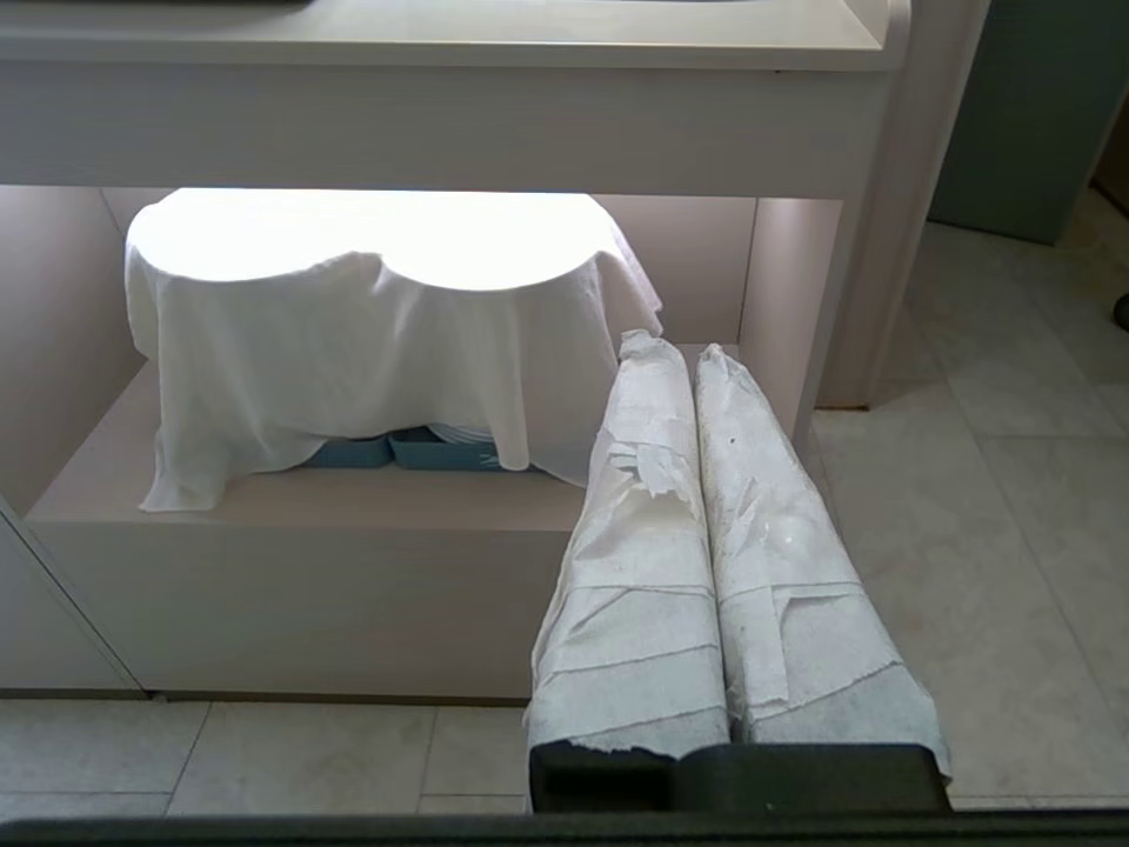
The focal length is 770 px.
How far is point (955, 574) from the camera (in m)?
1.30
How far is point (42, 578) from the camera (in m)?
0.90
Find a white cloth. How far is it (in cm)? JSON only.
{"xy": [352, 313], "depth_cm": 77.1}
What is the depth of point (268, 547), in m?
0.86
